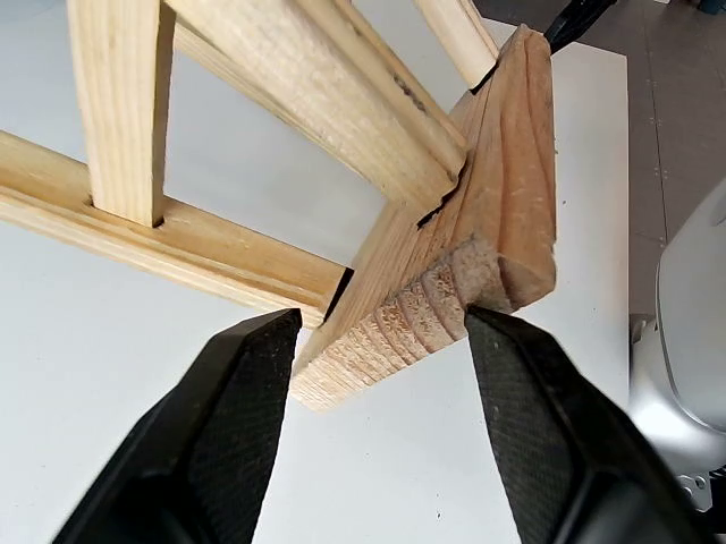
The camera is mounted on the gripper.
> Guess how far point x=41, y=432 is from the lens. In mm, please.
~196mm
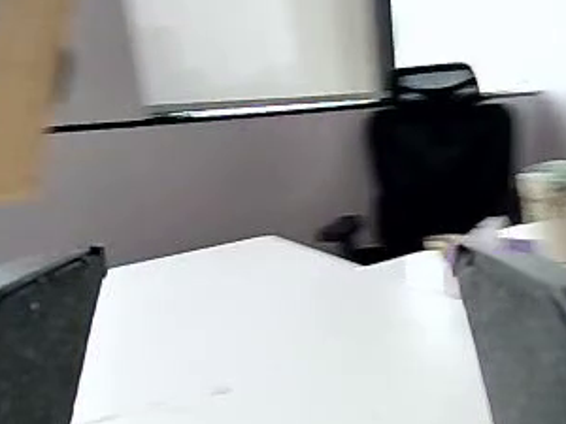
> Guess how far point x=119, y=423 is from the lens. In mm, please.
~501mm
